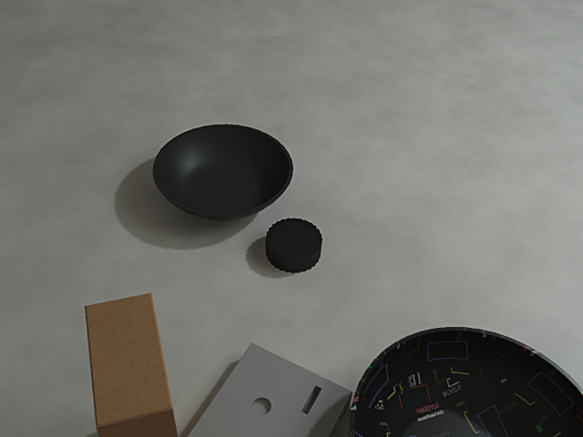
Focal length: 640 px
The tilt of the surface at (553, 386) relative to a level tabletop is 70 deg.
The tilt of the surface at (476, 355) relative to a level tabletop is 62 deg.
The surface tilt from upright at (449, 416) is 90 deg.
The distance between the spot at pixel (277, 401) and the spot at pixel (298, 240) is 0.13m.
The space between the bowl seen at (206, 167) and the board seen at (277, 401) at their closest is 0.10m.
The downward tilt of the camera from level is 45 deg.
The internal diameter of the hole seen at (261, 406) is 0.01m.
